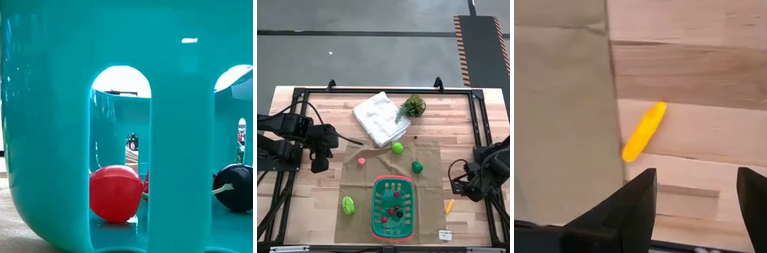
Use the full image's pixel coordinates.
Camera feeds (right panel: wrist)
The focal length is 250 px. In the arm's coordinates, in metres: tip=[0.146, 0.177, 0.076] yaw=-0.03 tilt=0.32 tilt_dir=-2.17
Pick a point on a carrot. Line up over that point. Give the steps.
Carrot: at (643, 132)
Where the gripper would land: (711, 90)
Offset right in the image ≈ -0.050 m
Offset up in the image ≈ -0.034 m
Image right, in the arm's axes = (cos(yaw), sin(yaw)) = (cos(-0.03), sin(-0.03)) = (1.000, -0.030)
Image up, in the arm's axes = (-sin(yaw), cos(yaw)) = (0.030, 1.000)
Move = offset right * image right + offset up * image up = -0.050 * (1.000, -0.030) + (-0.034) * (0.030, 1.000) = (-0.051, -0.033) m
Goal = tip + move = (0.146, 0.177) + (-0.051, -0.033) = (0.095, 0.144) m
Distance to move = sqrt((-0.051)^2 + (-0.033)^2) = 0.061 m
Lined up already (within 0.02 m)? 0.061 >= 0.02, so no
